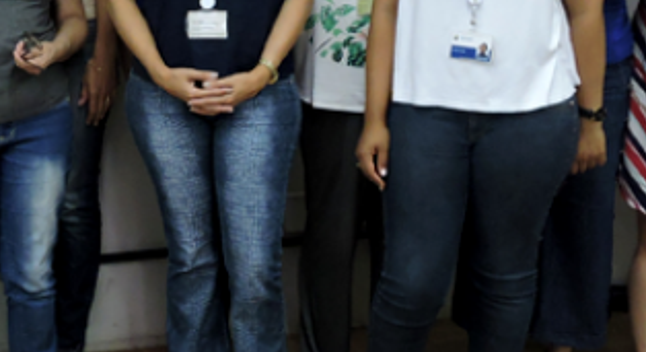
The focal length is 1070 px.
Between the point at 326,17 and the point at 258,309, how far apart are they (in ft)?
2.23

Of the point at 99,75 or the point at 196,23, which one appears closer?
the point at 196,23

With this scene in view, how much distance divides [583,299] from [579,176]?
0.32 m

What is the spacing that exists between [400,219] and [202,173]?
424 millimetres

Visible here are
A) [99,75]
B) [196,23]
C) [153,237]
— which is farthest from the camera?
[153,237]

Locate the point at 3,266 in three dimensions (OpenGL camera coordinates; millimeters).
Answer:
(-731, -208, -2400)

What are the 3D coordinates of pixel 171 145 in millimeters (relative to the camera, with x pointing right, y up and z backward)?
(-317, 65, -2219)

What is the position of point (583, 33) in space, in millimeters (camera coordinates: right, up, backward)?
(524, 290, -2208)

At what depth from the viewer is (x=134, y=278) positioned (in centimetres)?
317

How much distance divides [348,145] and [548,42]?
605mm

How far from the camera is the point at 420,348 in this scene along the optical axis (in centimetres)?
231

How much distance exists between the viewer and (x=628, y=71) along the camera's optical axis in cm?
255

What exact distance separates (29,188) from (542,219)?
110 centimetres

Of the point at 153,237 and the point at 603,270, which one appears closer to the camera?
the point at 603,270

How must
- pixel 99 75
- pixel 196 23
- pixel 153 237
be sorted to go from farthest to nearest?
pixel 153 237 → pixel 99 75 → pixel 196 23

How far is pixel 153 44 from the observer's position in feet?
7.07

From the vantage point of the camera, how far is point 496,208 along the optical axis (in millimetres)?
2167

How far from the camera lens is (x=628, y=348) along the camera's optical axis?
3301 mm

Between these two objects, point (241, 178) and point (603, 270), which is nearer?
point (241, 178)

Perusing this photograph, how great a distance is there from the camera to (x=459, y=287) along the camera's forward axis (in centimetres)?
284

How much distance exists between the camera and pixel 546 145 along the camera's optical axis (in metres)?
2.13

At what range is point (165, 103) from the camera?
86.3 inches

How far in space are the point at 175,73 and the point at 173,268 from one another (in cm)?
47
